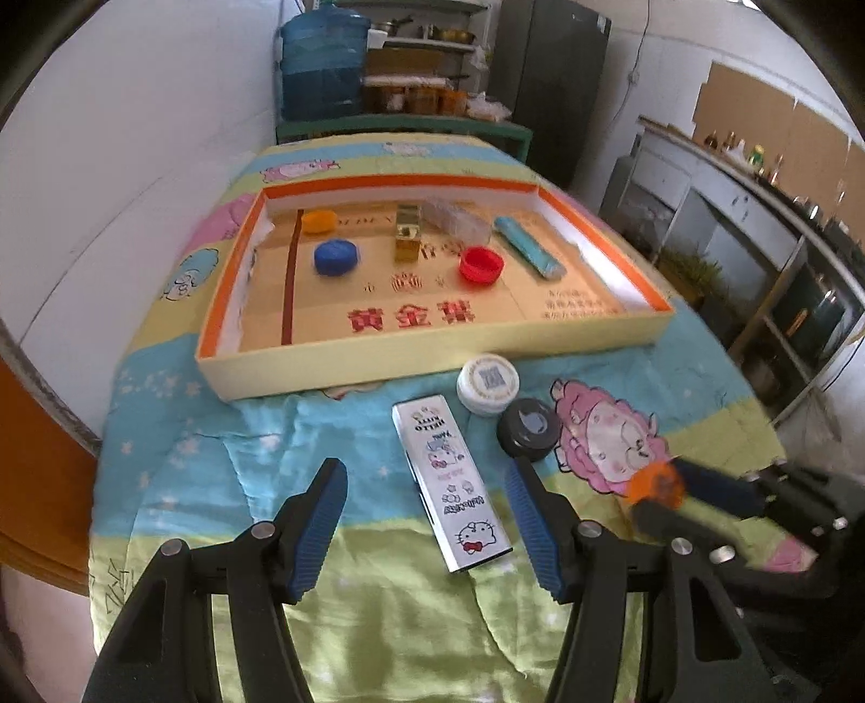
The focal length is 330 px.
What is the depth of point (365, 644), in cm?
9.2
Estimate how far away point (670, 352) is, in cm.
21.3
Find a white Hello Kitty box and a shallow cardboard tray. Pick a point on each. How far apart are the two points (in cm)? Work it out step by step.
White Hello Kitty box: pixel (452, 482), depth: about 13.0 cm
Shallow cardboard tray: pixel (433, 357), depth: about 16.3 cm
Gap in the image plane: about 5.2 cm
Depth gap = 16.3 - 13.0 = 3.3 cm
Total distance = sqrt(gap in the image plane^2 + depth gap^2) = sqrt(5.2^2 + 3.3^2) = 6.2 cm
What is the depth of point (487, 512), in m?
0.121
